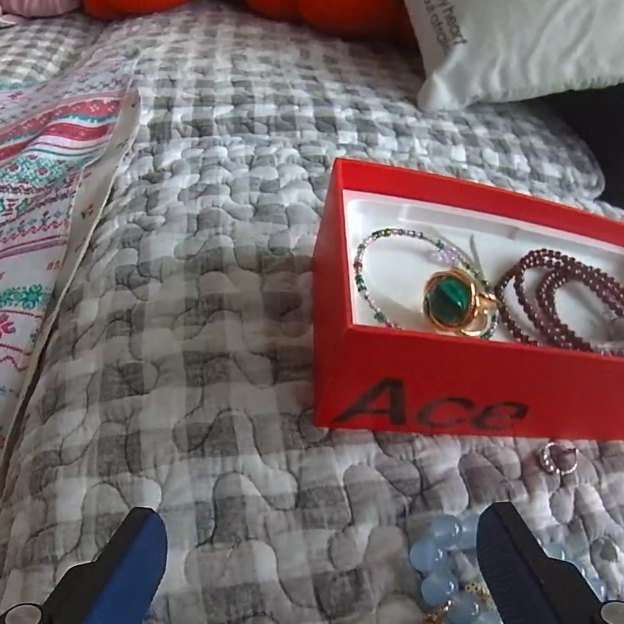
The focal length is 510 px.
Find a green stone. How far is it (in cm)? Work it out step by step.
Pixel: (449, 299)
Edge pixels: (441, 322), (456, 277)
Size in pixels = √((456 − 441)² + (322 − 277)²) = 47 px
Real size ≈ 1.6 cm
Distance from the camera = focal length × real size ÷ size in pixels = 510 × 1.6 ÷ 47 = 17.4 cm
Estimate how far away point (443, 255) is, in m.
0.20
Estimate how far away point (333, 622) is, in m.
0.14
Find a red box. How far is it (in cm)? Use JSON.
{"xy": [376, 376], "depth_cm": 16.3}
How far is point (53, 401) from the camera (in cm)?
18.5
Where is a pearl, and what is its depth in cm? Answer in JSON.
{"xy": [426, 555], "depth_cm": 16.2}
